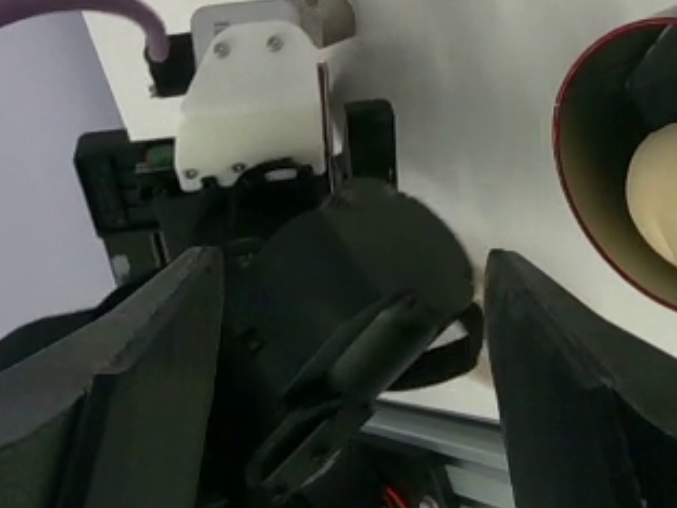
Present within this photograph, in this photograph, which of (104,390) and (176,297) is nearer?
(104,390)

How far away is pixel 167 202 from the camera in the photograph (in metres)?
0.349

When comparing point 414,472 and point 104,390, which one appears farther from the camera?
point 414,472

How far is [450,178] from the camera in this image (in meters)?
0.451

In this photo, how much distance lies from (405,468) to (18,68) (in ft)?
1.770

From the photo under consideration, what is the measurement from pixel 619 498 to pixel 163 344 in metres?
0.058

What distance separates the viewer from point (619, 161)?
251 mm

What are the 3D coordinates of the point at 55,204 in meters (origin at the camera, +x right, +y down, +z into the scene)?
(-0.280, -0.050, 0.845)

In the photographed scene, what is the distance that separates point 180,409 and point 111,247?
278 mm

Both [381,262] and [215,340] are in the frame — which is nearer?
[215,340]

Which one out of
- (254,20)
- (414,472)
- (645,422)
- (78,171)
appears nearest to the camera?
(645,422)

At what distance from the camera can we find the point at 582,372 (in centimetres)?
9.2

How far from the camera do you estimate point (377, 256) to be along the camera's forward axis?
248 mm

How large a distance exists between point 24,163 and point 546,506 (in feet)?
2.642

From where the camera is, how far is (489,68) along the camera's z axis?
39.5cm

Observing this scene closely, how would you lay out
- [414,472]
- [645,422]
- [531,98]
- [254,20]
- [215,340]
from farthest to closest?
[414,472], [531,98], [254,20], [215,340], [645,422]

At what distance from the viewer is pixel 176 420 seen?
0.118 metres

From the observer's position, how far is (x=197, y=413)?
133mm

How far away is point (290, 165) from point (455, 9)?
0.410ft

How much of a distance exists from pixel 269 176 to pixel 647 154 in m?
0.161

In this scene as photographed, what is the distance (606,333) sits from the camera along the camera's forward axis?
103mm

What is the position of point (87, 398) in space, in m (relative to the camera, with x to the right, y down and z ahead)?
(-0.025, 0.014, 0.086)

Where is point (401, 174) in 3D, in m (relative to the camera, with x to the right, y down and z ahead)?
(0.036, -0.047, 0.487)
